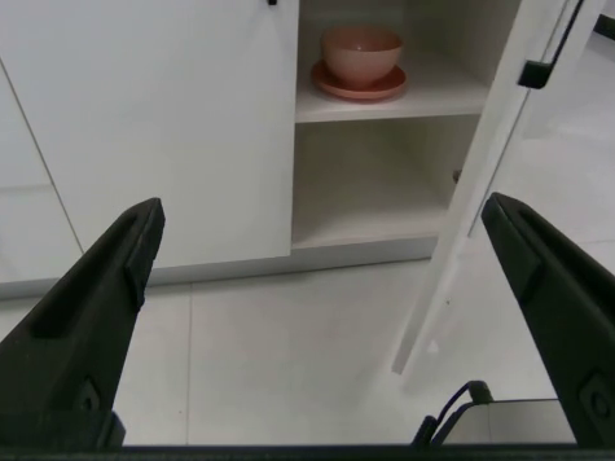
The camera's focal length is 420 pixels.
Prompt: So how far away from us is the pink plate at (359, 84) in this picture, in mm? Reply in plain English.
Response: The range from the camera to the pink plate at (359, 84) is 741 millimeters.

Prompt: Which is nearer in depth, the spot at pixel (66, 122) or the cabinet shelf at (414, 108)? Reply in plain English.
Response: In the comparison between the spot at pixel (66, 122) and the cabinet shelf at (414, 108), the closer to the camera is the spot at pixel (66, 122).

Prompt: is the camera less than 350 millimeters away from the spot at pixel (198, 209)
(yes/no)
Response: no

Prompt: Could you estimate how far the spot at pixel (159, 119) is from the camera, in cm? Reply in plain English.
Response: From the viewpoint of this photo, the spot at pixel (159, 119) is 63.2 centimeters away.

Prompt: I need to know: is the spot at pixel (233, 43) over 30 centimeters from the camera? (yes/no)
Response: yes

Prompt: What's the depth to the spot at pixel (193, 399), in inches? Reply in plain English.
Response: The spot at pixel (193, 399) sits 29.0 inches from the camera.

